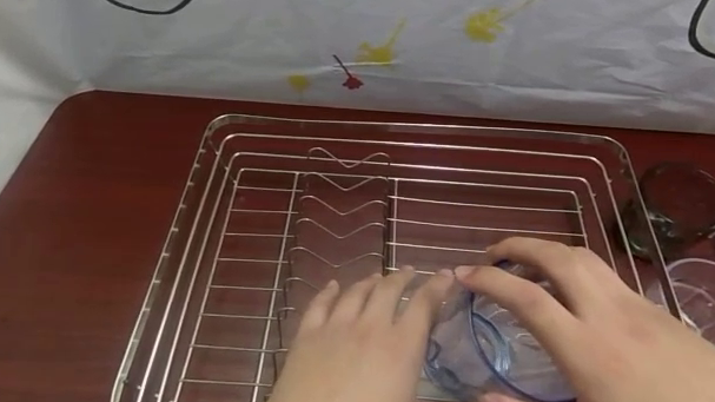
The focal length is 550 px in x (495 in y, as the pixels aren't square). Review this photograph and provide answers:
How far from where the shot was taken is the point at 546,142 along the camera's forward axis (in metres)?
0.549

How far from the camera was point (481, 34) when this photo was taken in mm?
546

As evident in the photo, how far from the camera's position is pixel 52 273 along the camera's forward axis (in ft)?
1.867

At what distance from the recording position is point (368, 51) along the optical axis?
581 mm

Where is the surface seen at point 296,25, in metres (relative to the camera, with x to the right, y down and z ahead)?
(-0.064, -0.203, 0.553)

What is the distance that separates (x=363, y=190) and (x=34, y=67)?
405 mm

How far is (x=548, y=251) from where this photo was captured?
0.974 feet

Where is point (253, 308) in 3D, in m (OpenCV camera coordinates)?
(-0.099, 0.111, 0.545)

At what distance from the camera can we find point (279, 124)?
603 mm

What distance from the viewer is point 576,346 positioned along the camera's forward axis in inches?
10.61

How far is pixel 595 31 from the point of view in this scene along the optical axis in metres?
0.533

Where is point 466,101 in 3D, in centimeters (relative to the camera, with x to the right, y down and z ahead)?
(13.2, -13.3, 65.9)

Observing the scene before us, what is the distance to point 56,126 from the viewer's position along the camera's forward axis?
70.7 cm
